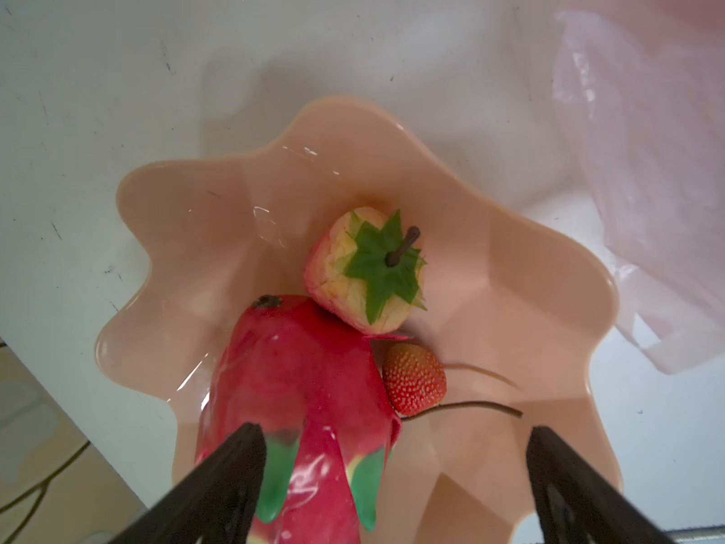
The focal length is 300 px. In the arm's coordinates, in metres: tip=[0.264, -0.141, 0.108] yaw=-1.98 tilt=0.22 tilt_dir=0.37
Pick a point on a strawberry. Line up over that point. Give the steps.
Strawberry: pixel (413, 379)
Where the gripper would land: (420, 311)
Gap right in the image: about -0.002 m
Gap up in the image: about -0.026 m
Image right, in the arm's axes = (cos(yaw), sin(yaw)) = (cos(-1.98), sin(-1.98)) = (-0.398, -0.917)
Image up, in the arm's axes = (-sin(yaw), cos(yaw)) = (0.917, -0.398)
Move = gap right * image right + gap up * image up = -0.002 * (-0.398, -0.917) + (-0.026) * (0.917, -0.398) = (-0.023, 0.012) m
Target = tip + move = (0.264, -0.141) + (-0.023, 0.012) = (0.241, -0.129) m
Distance to move = sqrt((-0.023)^2 + 0.012^2) = 0.026 m
Already lined up (within 0.02 m)? 0.026 >= 0.02, so no
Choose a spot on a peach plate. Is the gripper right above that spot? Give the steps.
Peach plate: pixel (504, 292)
Where the gripper would land: (420, 311)
Gap right in the image: about 0.041 m
Gap up in the image: about 0.023 m
Image right, in the arm's axes = (cos(yaw), sin(yaw)) = (cos(-1.98), sin(-1.98)) = (-0.398, -0.917)
Image up, in the arm's axes = (-sin(yaw), cos(yaw)) = (0.917, -0.398)
Move = gap right * image right + gap up * image up = 0.041 * (-0.398, -0.917) + 0.023 * (0.917, -0.398) = (0.005, -0.047) m
Target = tip + move = (0.264, -0.141) + (0.005, -0.047) = (0.269, -0.188) m
Distance to move = sqrt(0.005^2 + (-0.047)^2) = 0.047 m
Lined up (within 0.02 m)? 0.047 >= 0.02, so no
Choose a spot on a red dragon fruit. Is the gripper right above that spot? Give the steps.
Red dragon fruit: pixel (301, 377)
Where the gripper would land: (420, 311)
Gap right in the image: about -0.042 m
Gap up in the image: about 0.001 m
Image right, in the arm's axes = (cos(yaw), sin(yaw)) = (cos(-1.98), sin(-1.98)) = (-0.398, -0.917)
Image up, in the arm's axes = (-sin(yaw), cos(yaw)) = (0.917, -0.398)
Move = gap right * image right + gap up * image up = -0.042 * (-0.398, -0.917) + 0.001 * (0.917, -0.398) = (0.018, 0.038) m
Target = tip + move = (0.264, -0.141) + (0.018, 0.038) = (0.282, -0.103) m
Distance to move = sqrt(0.018^2 + 0.038^2) = 0.042 m
Lined up (within 0.02 m)? 0.042 >= 0.02, so no
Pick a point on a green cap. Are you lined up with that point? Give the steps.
Green cap: pixel (367, 268)
Where the gripper would land: (420, 311)
Gap right in the image: about -0.017 m
Gap up in the image: about 0.042 m
Image right, in the arm's axes = (cos(yaw), sin(yaw)) = (cos(-1.98), sin(-1.98)) = (-0.398, -0.917)
Image up, in the arm's axes = (-sin(yaw), cos(yaw)) = (0.917, -0.398)
Move = gap right * image right + gap up * image up = -0.017 * (-0.398, -0.917) + 0.042 * (0.917, -0.398) = (0.045, -0.001) m
Target = tip + move = (0.264, -0.141) + (0.045, -0.001) = (0.309, -0.142) m
Distance to move = sqrt(0.045^2 + (-0.001)^2) = 0.045 m
Lined up (within 0.02 m)? 0.045 >= 0.02, so no
